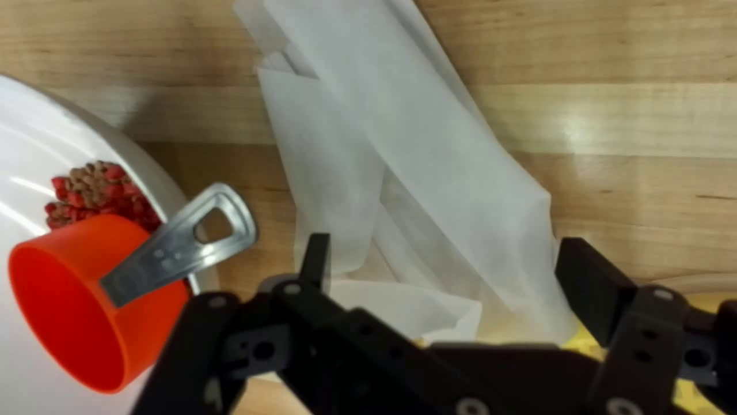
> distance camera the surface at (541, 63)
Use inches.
Looks like 6.3 in.
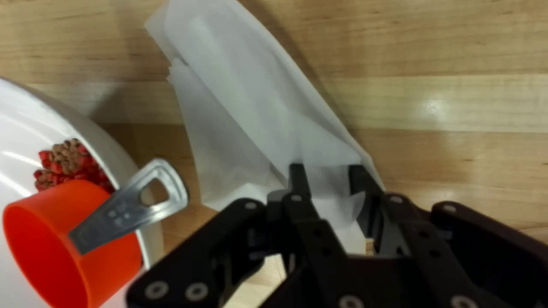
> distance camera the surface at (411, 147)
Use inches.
Looks like 6.4 in.
